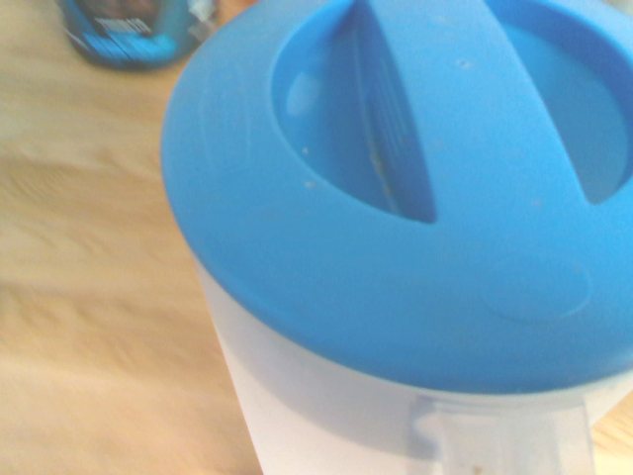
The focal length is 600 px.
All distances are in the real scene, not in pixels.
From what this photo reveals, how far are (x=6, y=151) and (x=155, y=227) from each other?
13.4 centimetres

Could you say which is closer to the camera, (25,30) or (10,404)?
(10,404)

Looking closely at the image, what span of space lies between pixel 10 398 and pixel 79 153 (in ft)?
0.618

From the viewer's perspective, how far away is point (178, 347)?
0.391 meters

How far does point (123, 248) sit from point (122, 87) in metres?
0.155

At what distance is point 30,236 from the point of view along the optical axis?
1.394 feet

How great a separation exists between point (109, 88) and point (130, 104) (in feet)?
0.081

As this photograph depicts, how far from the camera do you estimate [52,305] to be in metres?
0.400

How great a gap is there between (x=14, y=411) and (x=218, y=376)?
0.121 metres

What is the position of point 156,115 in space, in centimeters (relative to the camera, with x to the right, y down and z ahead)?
(-13.1, -9.5, 49.1)

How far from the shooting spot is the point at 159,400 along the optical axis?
37.3 cm

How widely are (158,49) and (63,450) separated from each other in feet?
1.023

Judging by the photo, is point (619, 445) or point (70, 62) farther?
point (70, 62)

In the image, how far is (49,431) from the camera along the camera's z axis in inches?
14.13

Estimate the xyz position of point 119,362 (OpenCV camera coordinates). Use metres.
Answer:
(-0.126, 0.083, 0.383)

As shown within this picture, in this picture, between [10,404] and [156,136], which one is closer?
[10,404]

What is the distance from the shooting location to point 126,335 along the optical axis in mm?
393

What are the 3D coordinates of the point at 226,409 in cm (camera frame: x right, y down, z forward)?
(-5.6, 11.0, 37.3)

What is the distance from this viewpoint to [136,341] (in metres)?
0.391

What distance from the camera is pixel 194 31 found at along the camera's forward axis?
1.657ft

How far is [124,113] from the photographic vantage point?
0.489 metres
